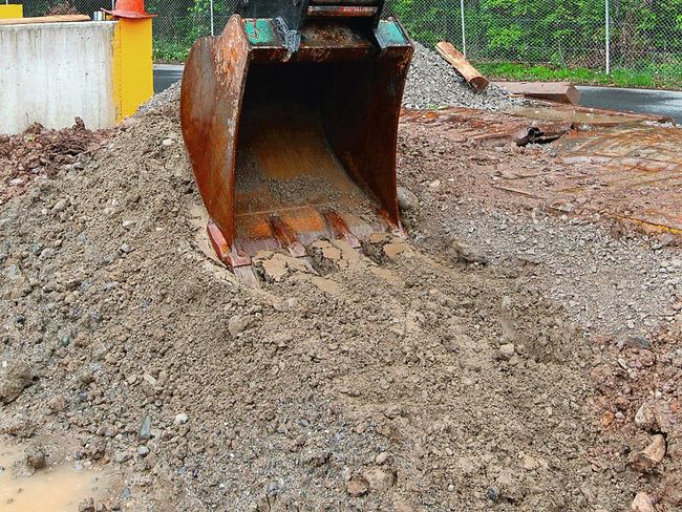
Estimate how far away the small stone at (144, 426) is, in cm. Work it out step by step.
Opposite edges: (149, 415), (142, 440)
Physical size: about 11.6 cm
Apparent size = sqrt((149 - 142)^2 + (440 - 415)^2) = 26 px
Focal length: about 900 px
Distance = focal length * physical size / apparent size = 900 * 11.6 / 26 = 401.5 cm
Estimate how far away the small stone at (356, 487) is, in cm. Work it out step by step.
Opposite edges: (346, 486), (369, 486)
Physical size: about 9.0 cm
Apparent size = 369 - 346 = 23 px
Distance = focal length * physical size / apparent size = 900 * 9.0 / 23 = 352.2 cm
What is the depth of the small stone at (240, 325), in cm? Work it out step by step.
Opposite edges: (227, 323), (250, 323)
Physical size: about 10.6 cm
Apparent size = 250 - 227 = 23 px
Distance = focal length * physical size / apparent size = 900 * 10.6 / 23 = 414.8 cm
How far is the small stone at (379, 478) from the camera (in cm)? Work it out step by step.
Opposite edges: (363, 478), (395, 478)
Physical size: about 12.1 cm
Apparent size = 395 - 363 = 32 px
Distance = focal length * physical size / apparent size = 900 * 12.1 / 32 = 340.3 cm
